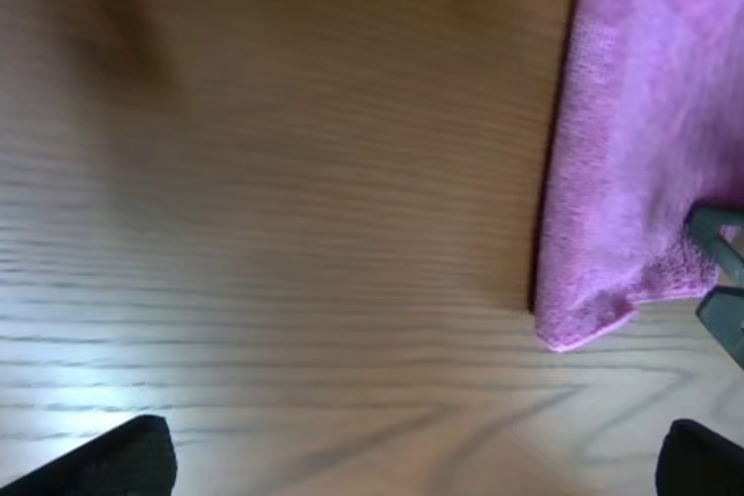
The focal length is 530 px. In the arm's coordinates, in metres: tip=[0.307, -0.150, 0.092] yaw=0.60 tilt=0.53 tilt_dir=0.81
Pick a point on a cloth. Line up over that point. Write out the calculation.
Cloth: pixel (708, 43)
Spot straight below the gripper: (257, 265)
Offset right in the picture ≈ 0.209 m
Offset up in the picture ≈ 0.076 m
Picture right, in the arm's axes = (cos(yaw), sin(yaw)) = (cos(0.60), sin(0.60)) = (0.825, 0.565)
Picture up, in the arm's axes = (-sin(yaw), cos(yaw)) = (-0.565, 0.825)
Move = offset right · picture right + offset up · picture up = 0.209 · (0.825, 0.565) + 0.076 · (-0.565, 0.825) = (0.129, 0.181) m
Goal = tip + move = (0.307, -0.150) + (0.129, 0.181) = (0.436, 0.031) m
Length of the move = √(0.129² + 0.181²) = 0.222 m
Lined up before the move (within 0.02 m)? 0.222 ≥ 0.02, so no
